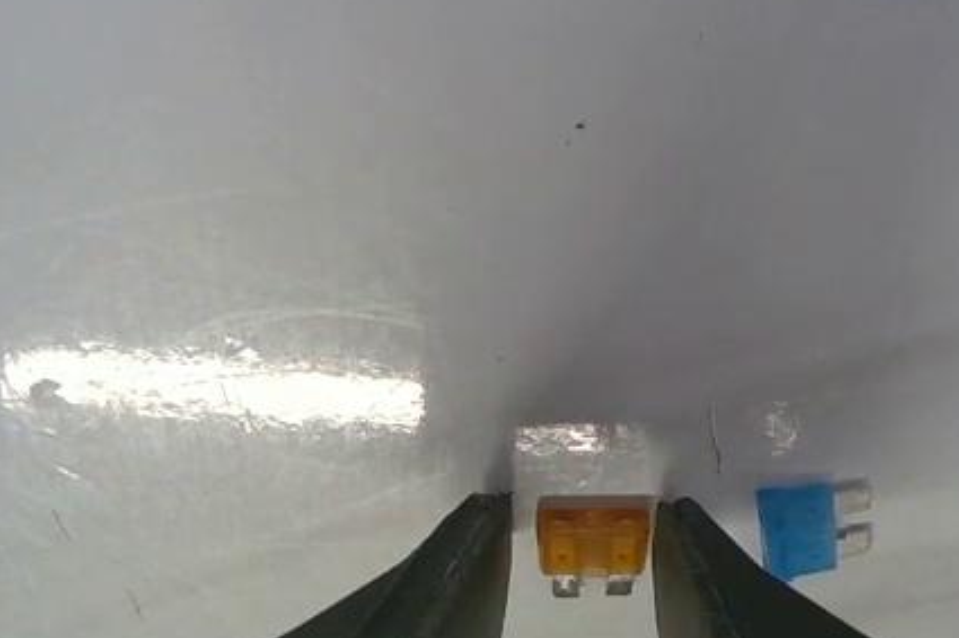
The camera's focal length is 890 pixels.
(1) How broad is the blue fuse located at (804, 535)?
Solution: 1.9 cm.
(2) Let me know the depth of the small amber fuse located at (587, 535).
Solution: 14.4 cm.
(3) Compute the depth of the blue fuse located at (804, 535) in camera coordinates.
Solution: 15.0 cm.
